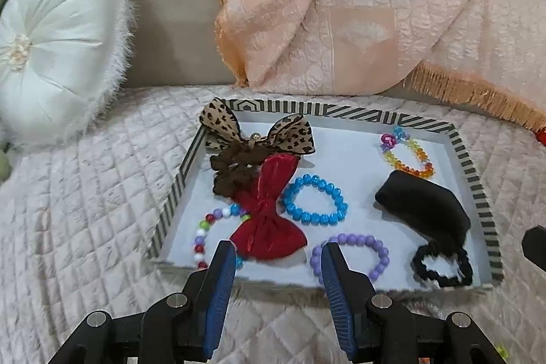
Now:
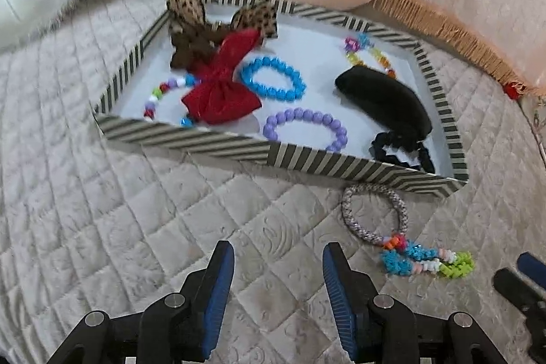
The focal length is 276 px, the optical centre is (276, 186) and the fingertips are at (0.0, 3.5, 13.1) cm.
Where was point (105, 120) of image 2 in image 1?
[159, 263]
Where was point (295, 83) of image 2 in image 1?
[337, 202]
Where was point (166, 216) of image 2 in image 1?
[227, 349]
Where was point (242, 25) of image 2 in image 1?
[278, 141]
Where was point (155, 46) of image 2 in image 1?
[195, 167]
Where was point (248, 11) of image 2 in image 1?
[282, 130]
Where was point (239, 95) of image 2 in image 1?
[284, 232]
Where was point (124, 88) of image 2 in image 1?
[171, 221]
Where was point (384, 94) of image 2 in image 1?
[422, 205]
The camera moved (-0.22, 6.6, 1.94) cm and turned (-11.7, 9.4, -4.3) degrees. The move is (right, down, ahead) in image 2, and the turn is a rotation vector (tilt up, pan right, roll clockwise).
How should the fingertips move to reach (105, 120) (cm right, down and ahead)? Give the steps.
Match in image 1: (159, 263)
Lens distortion: too large to triangulate
Depth ≈ 18.3 cm
Right of the camera ≈ -13.6 cm
Down from the camera ≈ -5.2 cm
Offset = (right, down, depth) − fingertips = (-13.6, -5.2, 18.3) − (0.0, 3.5, 13.1) = (-13.6, -8.7, 5.2) cm
Between the fingers? no
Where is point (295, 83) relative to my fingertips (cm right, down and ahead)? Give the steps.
Match in image 1: (337, 202)
Lens distortion: too large to triangulate
Depth ≈ 26.3 cm
Right of the camera ≈ 1.9 cm
Down from the camera ≈ -10.3 cm
Offset = (right, down, depth) − fingertips = (1.9, -10.3, 26.3) − (0.0, 3.5, 13.1) = (1.9, -13.8, 13.2) cm
Between the fingers? no
